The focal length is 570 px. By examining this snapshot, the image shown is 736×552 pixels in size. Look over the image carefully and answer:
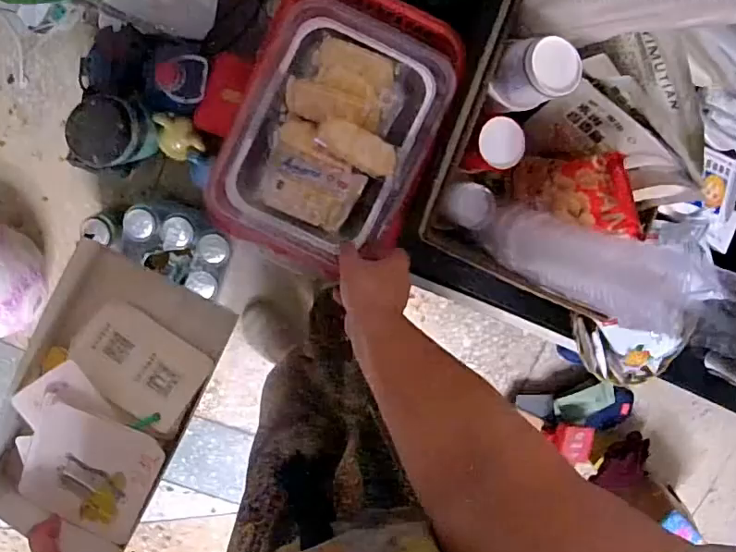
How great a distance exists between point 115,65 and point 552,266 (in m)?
0.741

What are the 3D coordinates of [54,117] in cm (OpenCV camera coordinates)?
(-59.9, -31.5, 95.4)

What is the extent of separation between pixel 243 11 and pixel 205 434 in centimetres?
86.6

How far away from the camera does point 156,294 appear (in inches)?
16.42

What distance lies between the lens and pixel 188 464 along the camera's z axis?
1.166 meters

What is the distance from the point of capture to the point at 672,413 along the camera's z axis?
4.581 feet

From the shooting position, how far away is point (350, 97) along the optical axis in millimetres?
531

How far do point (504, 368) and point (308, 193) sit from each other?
0.801 m

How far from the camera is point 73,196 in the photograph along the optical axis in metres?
0.984

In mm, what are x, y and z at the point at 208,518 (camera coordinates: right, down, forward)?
(-370, 586, 1244)

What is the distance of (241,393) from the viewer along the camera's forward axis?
3.802 ft

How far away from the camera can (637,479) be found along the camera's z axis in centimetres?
127.9

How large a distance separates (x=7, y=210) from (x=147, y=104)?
416mm

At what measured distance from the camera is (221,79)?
835 mm

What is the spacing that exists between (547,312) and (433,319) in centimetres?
44.1

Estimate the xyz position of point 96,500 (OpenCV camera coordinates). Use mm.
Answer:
(-213, 183, 395)

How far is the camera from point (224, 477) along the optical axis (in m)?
1.212
